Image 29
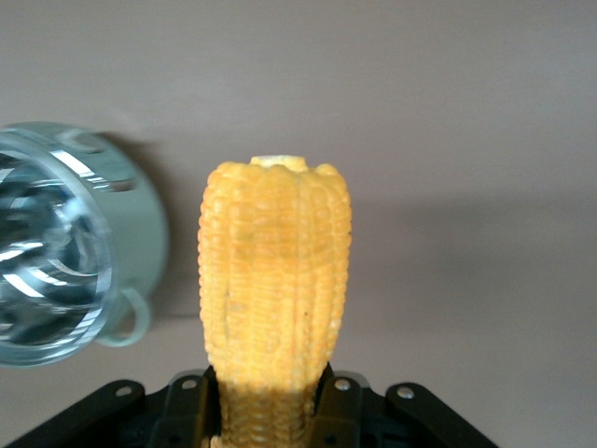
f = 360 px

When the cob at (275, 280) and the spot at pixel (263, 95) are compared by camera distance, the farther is the spot at pixel (263, 95).
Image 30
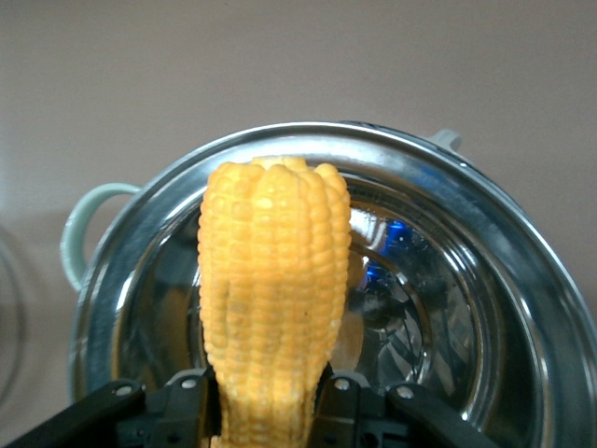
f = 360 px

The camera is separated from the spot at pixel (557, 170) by 0.25 metres.
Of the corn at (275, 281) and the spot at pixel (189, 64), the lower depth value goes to the corn at (275, 281).
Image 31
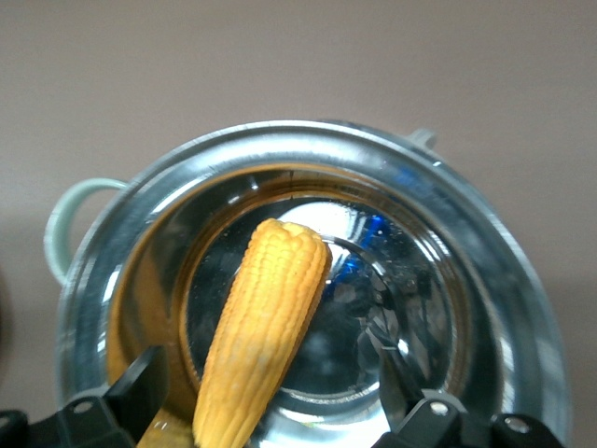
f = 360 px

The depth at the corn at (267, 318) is 0.19 metres.
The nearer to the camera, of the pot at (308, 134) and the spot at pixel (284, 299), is the pot at (308, 134).
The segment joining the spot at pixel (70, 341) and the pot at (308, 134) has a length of 0.16 metres.
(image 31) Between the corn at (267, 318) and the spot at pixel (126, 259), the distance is 0.08 metres.
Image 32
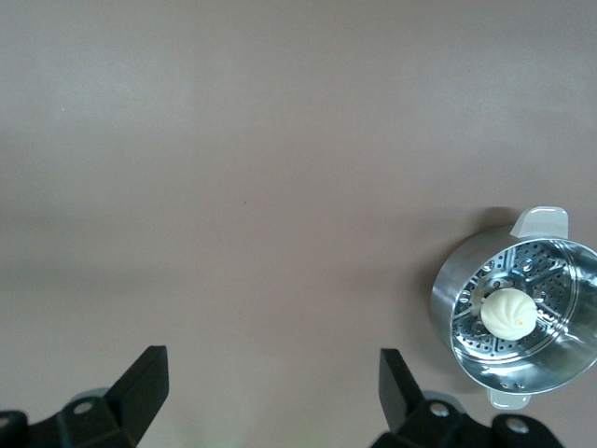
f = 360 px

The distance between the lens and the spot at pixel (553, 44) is 0.49 metres.
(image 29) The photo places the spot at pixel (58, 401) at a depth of 0.55 metres.
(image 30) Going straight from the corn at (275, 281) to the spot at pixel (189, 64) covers 0.29 metres.
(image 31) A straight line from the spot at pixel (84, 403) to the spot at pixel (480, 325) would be 0.16 metres long.
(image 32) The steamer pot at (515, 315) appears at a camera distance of 0.53 metres.
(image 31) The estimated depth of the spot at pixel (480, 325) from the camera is 0.17 metres.
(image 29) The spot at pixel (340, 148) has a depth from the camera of 0.43 metres.
